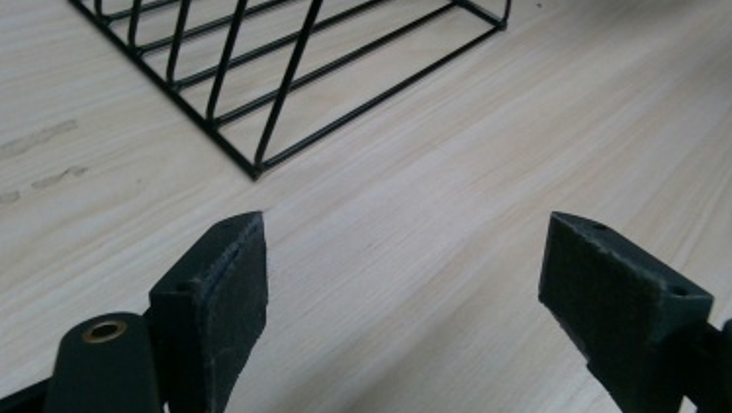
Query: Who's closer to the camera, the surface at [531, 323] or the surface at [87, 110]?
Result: The surface at [531, 323]
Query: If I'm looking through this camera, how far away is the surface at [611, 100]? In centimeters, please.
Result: 24.0 centimeters
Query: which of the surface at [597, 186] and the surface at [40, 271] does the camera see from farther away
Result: The surface at [597, 186]
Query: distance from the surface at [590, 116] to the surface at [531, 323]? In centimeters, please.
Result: 13.3 centimeters
